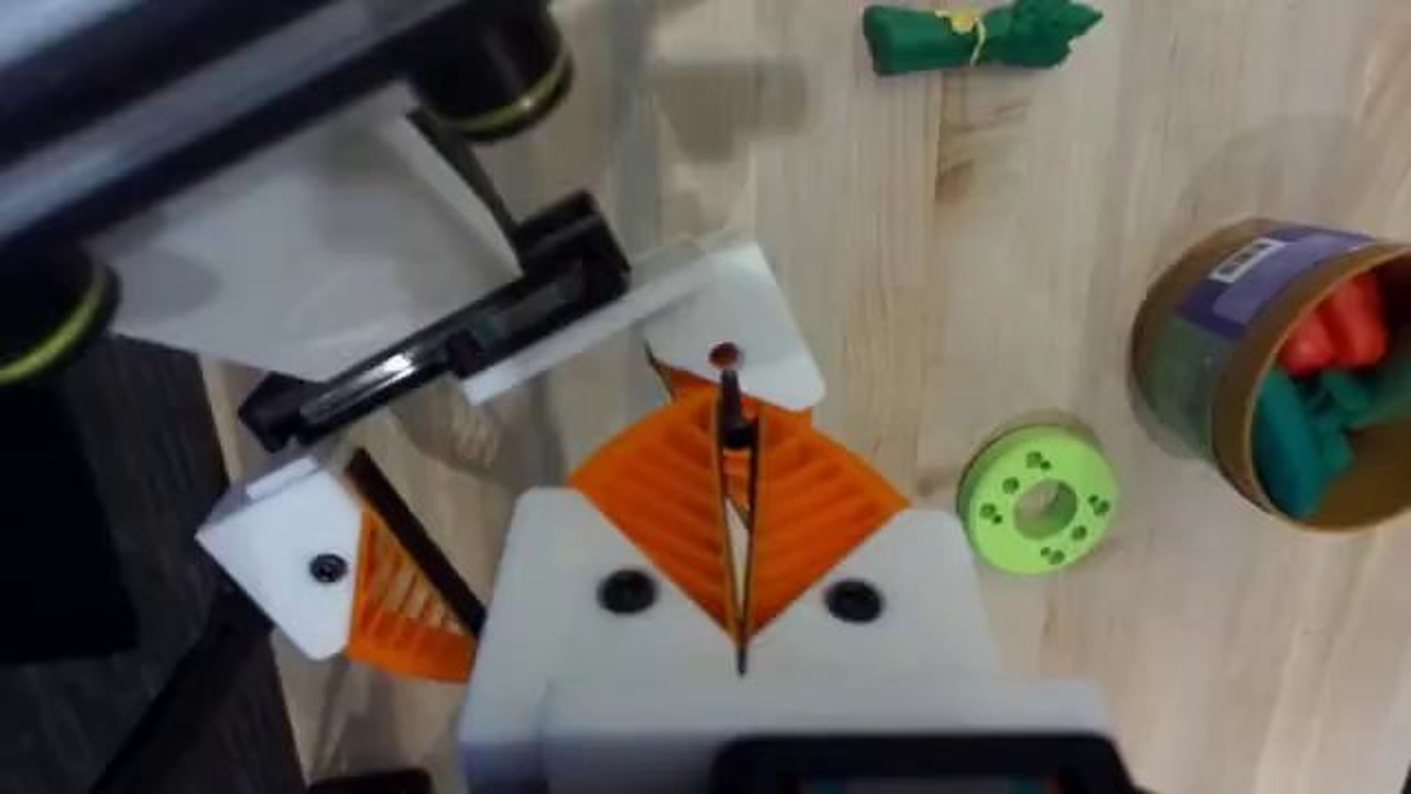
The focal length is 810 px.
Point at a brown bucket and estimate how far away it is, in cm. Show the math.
Location: (1202, 351)
Edge pixels: (1271, 221), (1271, 512)
Size in the image = 512 - 221 = 291 px
Physical size ≈ 14.8 cm
Distance = focal length × physical size / size in the image = 810 × 14.8 / 291 = 41.2 cm
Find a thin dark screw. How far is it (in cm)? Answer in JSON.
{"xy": [733, 409], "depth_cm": 18.6}
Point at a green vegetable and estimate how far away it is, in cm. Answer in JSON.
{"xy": [968, 34], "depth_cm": 36.0}
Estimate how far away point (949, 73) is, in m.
0.386
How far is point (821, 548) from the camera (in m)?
0.156
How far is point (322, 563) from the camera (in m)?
0.231
